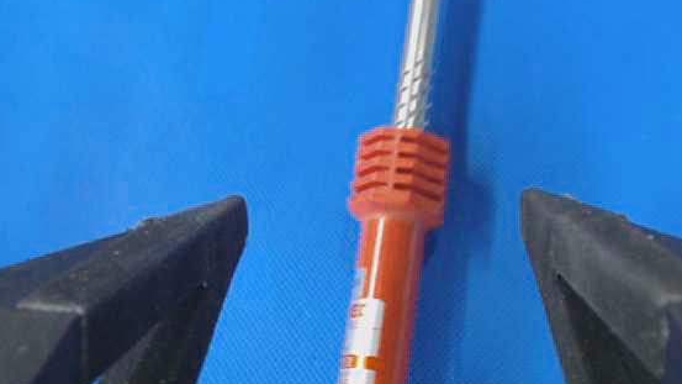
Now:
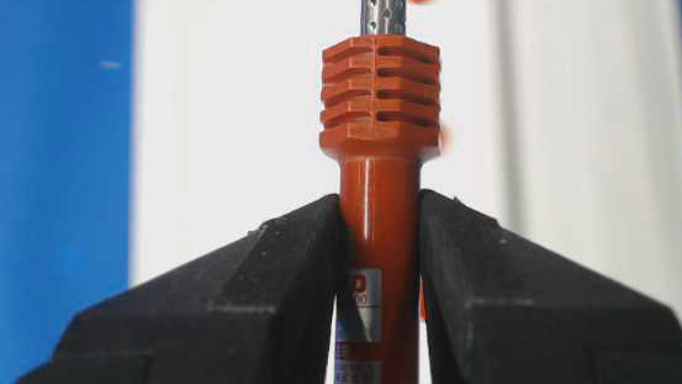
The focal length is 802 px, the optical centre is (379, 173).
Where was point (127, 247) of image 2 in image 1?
out of view
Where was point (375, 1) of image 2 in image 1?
moved
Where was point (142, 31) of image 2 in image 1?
out of view
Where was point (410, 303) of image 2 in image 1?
moved
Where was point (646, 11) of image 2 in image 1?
out of view
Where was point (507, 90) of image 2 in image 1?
out of view
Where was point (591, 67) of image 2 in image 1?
out of view
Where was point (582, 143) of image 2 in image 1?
out of view
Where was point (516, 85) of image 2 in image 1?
out of view
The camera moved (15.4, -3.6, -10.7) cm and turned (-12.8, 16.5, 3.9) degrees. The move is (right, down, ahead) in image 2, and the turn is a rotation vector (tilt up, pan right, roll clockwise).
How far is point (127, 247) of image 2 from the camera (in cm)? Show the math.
In image 1: out of view, so can't triangulate
Depth by eye: about 31.9 cm
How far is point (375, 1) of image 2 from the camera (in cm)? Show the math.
In image 1: it moved, so can't triangulate
Depth by eye: about 15.6 cm
